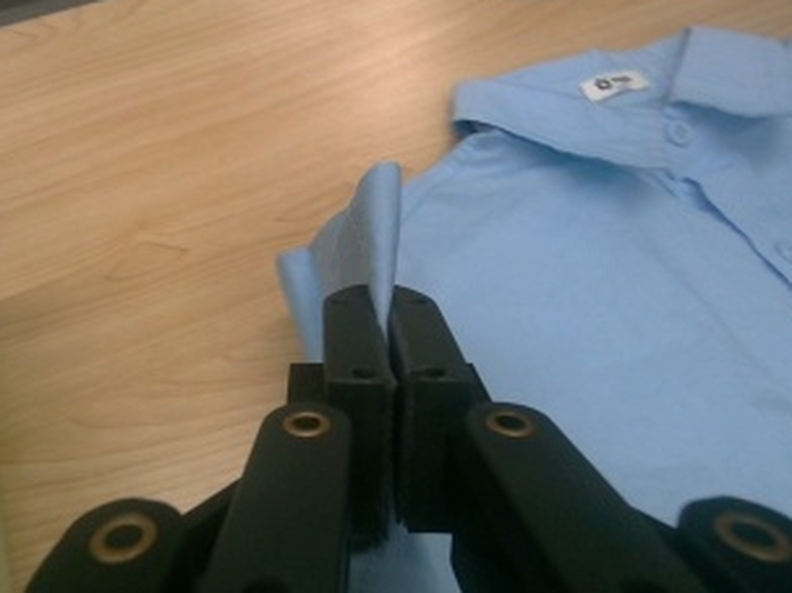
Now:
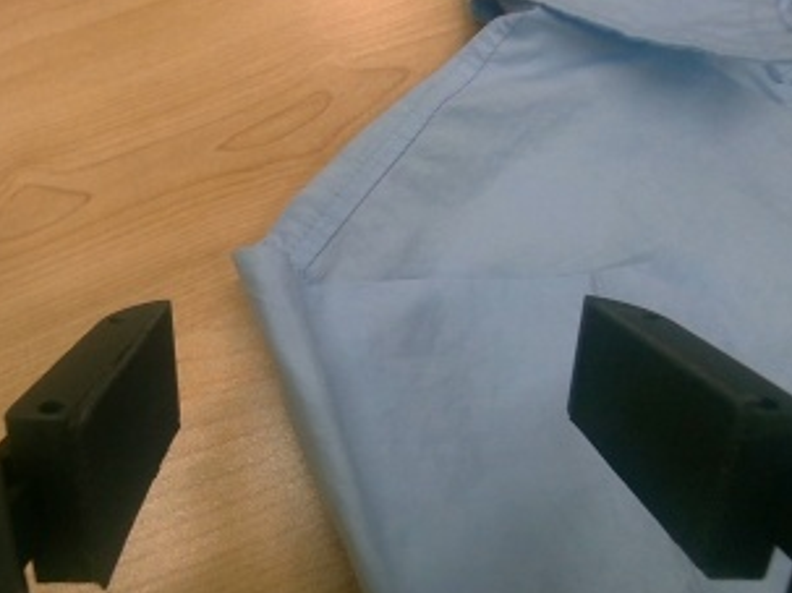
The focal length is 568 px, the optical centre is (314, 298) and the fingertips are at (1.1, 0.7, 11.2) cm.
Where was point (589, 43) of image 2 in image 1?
[536, 153]
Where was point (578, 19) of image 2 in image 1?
[524, 138]
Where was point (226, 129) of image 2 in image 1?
[280, 207]
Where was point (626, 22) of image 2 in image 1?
[557, 140]
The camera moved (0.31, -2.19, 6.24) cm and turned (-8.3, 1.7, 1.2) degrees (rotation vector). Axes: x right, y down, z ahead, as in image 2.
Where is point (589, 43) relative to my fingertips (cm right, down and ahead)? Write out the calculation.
Same point in image 1: (536, 153)
Lens distortion: small
Corrected for the turn = (536, 153) rotated by (8.3, -1.7, -1.2) degrees = (523, 59)
Parallax in x = 523 - 589 = -66 px
Pixels from centre = 523 - 314 = 209 px
Depth = (focal length · move right - pixels from centre · move ahead) / parallax = (568 · 0.31 - 209 · 6.24) / (-66) = (176.08 - 1304.16) / (-66) = -1128.08 / (-66) = 17.1 cm
Right of the camera ≈ 8.3 cm
Down from the camera ≈ -7.8 cm
Offset = (right, down, depth) - fingertips = (8.3, -7.8, 17.1) - (1.1, 0.7, 11.2) = (7.2, -8.5, 5.9) cm
Would the fingertips close on that exact spot? no
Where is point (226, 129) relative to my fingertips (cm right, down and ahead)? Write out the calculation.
Same point in image 1: (280, 207)
Lens distortion: small
Corrected for the turn = (280, 207) rotated by (8.3, -1.7, -1.2) degrees = (259, 121)
Parallax in x = 259 - 226 = 33 px
Pixels from centre = 259 - 314 = -55 px
Depth = (focal length · move right - pixels from centre · move ahead) / parallax = (568 · 0.31 - (-55) · 6.24) / 33 = (176.08 - (-343.2)) / 33 = 519.28 / 33 = 15.7 cm
Right of the camera = (x - centre x) · depth / focal length = (226 - 314) · 15.7 / 568 = -2.4 cm
Down from the camera = (y - centre y) · depth / focal length = (129 - 298) · 15.7 / 568 = -4.7 cm
Offset = (right, down, depth) - fingertips = (-2.4, -4.7, 15.7) - (1.1, 0.7, 11.2) = (-3.5, -5.4, 4.5) cm
Would the fingertips close on that exact spot? no
